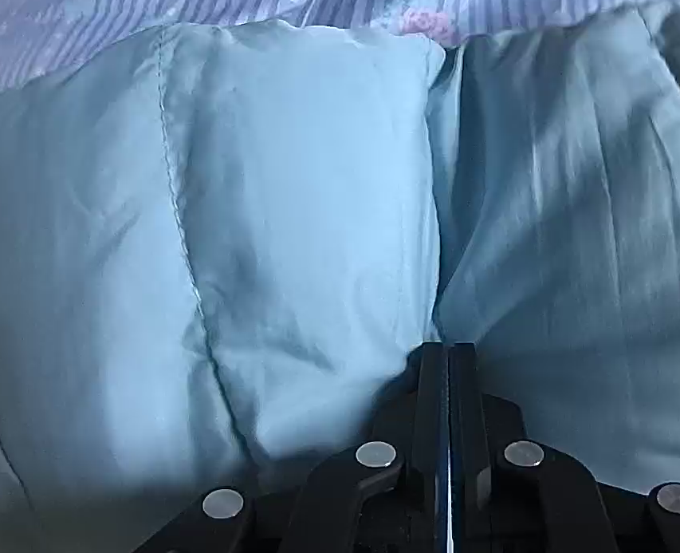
In this photo, of pixel (x=63, y=262) and pixel (x=473, y=138), the more distant one is pixel (x=473, y=138).
In this photo, of pixel (x=482, y=145) and pixel (x=81, y=162), the more distant one is pixel (x=482, y=145).
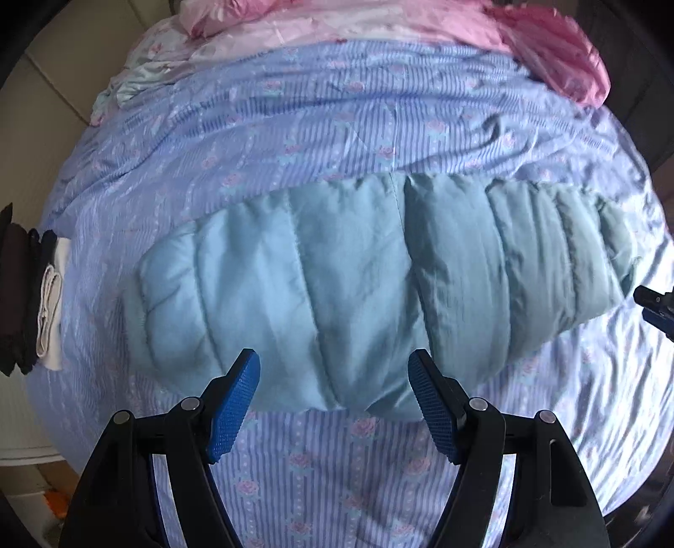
In this photo, of pixel (x=225, y=398) and pixel (x=420, y=482), the more distant one is pixel (x=420, y=482).
In this photo, of pixel (x=433, y=194) and pixel (x=371, y=441), the more distant one is pixel (x=371, y=441).
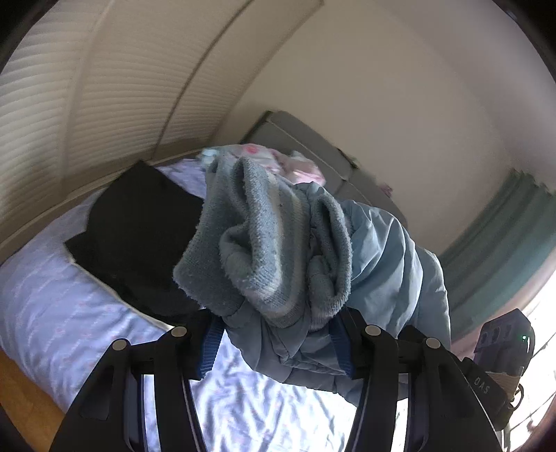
In this photo, of pixel (x=253, y=376) and pixel (x=429, y=121), the more distant one is pixel (x=429, y=121).
In this photo, of pixel (x=436, y=246) and pixel (x=368, y=116), the more distant one is pixel (x=436, y=246).
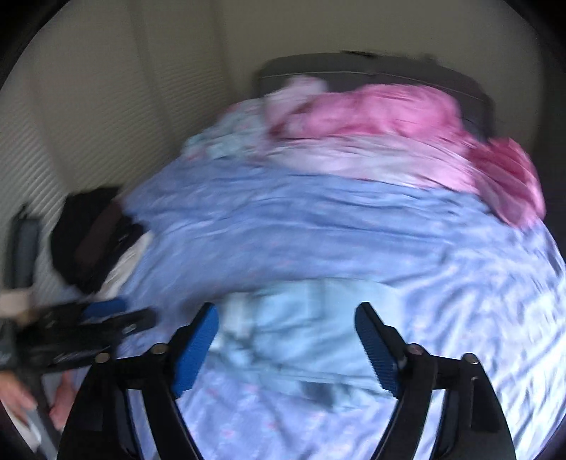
In this photo, of pixel (x=407, y=372) and pixel (x=364, y=308), the more distant one is pixel (x=364, y=308).
In this photo, of pixel (x=212, y=229) and pixel (x=122, y=153), the more distant one is pixel (x=122, y=153).
